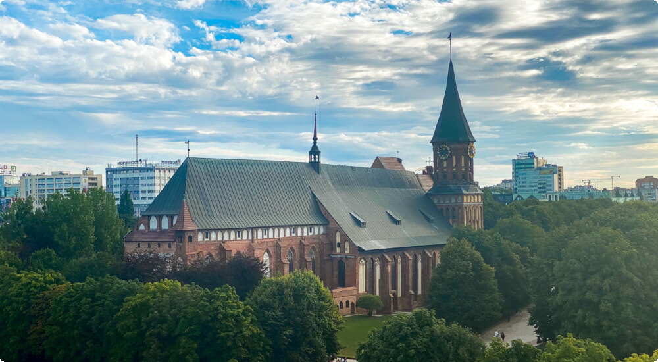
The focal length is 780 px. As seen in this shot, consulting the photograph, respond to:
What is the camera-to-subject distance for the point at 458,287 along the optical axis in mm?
78125

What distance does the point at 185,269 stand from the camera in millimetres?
72125

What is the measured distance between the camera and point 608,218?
78.4m

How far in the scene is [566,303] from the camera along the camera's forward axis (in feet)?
201

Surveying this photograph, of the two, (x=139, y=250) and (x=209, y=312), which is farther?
(x=139, y=250)

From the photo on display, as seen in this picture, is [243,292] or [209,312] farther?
[243,292]

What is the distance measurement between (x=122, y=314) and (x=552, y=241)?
38.7 m

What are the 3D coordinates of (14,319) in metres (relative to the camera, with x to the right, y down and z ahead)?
(-26.63, 11.72, 66.12)

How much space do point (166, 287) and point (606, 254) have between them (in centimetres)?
3408

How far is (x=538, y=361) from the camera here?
4316 cm

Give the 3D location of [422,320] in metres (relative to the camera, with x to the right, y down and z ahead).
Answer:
(5.96, 8.95, 50.03)

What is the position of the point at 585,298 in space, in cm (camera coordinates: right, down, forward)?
(1942, 888, 5909)

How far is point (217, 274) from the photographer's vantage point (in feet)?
234

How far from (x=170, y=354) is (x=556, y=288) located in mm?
32476

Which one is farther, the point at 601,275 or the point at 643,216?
the point at 643,216

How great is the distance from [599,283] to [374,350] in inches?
794

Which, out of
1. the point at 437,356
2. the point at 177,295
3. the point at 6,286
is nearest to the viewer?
the point at 437,356

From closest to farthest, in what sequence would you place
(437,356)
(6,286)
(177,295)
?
1. (437,356)
2. (177,295)
3. (6,286)

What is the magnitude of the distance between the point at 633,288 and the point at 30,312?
48332 mm

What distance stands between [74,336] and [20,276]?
493 inches

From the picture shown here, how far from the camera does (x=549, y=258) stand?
70.8 meters

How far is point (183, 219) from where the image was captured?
78062mm

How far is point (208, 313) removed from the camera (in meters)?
55.4
